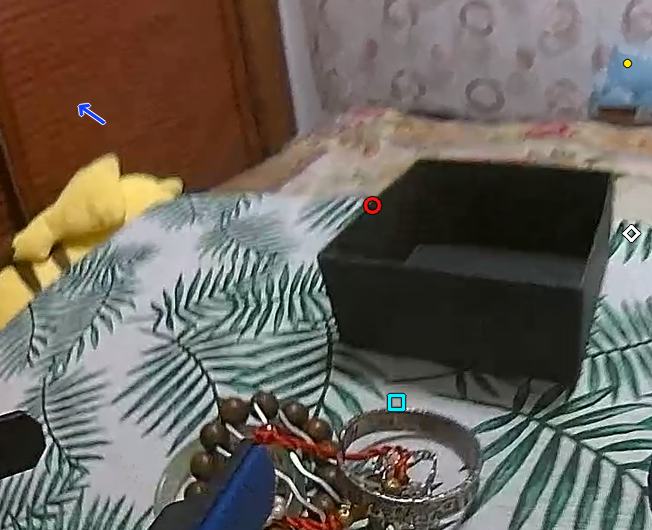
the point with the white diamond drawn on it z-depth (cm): 33
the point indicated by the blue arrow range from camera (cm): 103
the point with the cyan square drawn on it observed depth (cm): 25
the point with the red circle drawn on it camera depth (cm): 31
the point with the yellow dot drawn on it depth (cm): 171
